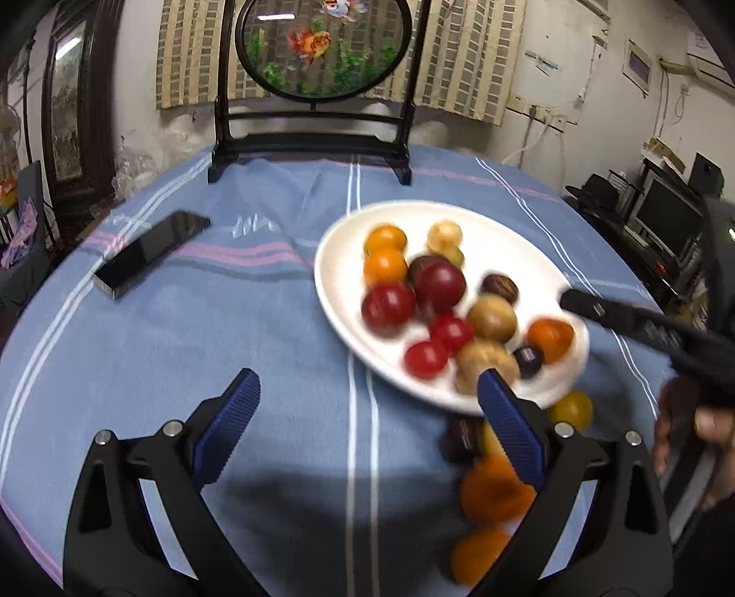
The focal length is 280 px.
| depth reading for the point at (550, 293) | 25.5 centimetres |
| depth reading for the point at (525, 267) | 28.4 centimetres |
| depth reading for the point at (359, 447) | 14.7 centimetres |
| depth reading for the point at (244, 216) | 31.2 centimetres |
| depth reading for the point at (393, 94) | 86.0 centimetres |
| depth reading for the point at (261, 344) | 19.0 centimetres |
| depth to the point at (569, 272) | 31.3 centimetres |
| distance the point at (261, 344) to the point at (393, 94) | 103.4 centimetres |
